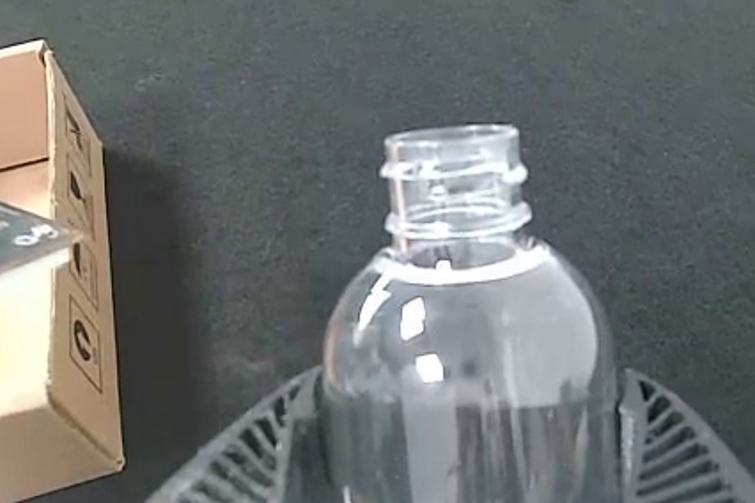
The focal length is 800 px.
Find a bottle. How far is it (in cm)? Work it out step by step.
Position in the image: (470, 376)
Edges: (325, 415), (616, 405)
Size in pixels = sqrt((616 - 325)^2 + (415 - 405)^2) = 291 px
Physical size ≈ 4.1 cm
Depth = focal length * physical size / size in pixels = 800 * 4.1 / 291 = 11.3 cm
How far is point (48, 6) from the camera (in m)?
0.367
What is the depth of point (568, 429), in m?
0.107
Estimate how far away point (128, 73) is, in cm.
33.8
